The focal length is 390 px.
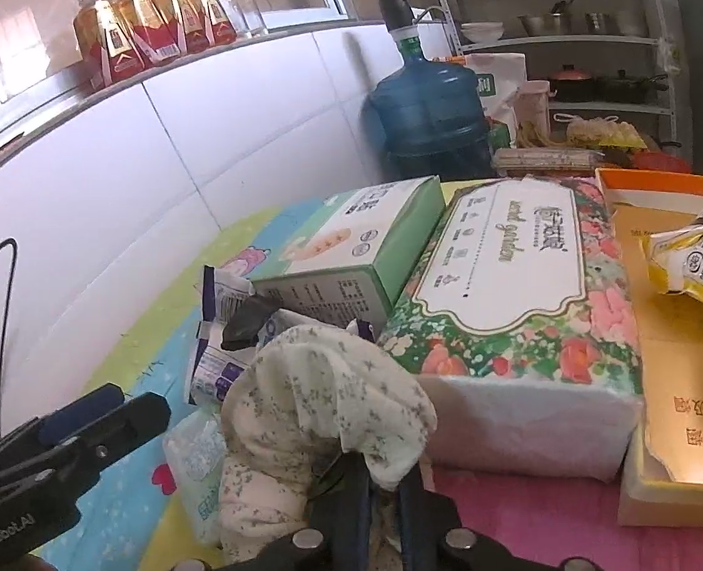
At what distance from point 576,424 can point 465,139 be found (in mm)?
888

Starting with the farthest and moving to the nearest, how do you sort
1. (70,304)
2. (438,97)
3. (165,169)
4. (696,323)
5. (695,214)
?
(438,97)
(165,169)
(70,304)
(695,214)
(696,323)

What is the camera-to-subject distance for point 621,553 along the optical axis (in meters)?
0.076

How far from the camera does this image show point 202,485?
13.7 cm

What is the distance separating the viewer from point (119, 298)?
0.406 metres

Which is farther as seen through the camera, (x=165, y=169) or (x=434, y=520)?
(x=165, y=169)

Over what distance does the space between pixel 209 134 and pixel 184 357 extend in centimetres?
38.9

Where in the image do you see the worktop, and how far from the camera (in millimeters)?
(546,553), 88 millimeters

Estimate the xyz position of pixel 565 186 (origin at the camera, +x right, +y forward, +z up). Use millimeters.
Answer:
(101, 161, 53)

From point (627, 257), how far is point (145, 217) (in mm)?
502

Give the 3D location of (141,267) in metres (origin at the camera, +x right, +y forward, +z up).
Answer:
(-0.264, 0.435, 0.034)

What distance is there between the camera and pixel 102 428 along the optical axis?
12.1cm

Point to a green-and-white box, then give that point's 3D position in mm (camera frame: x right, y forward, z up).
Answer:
(353, 252), at (1, 150, 13)

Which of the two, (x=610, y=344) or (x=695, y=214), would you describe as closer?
(x=610, y=344)

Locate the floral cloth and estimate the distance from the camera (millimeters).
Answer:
(321,390), 102 millimeters

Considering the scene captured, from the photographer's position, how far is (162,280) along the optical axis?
0.460m

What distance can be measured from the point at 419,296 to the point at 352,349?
0.128 ft

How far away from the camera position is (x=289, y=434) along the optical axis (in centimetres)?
11.0

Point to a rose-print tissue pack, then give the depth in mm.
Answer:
(515, 309), 103 mm

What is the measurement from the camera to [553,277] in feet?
0.356

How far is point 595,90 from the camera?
1.387 m

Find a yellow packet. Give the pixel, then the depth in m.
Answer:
[697,259], 0.127 m
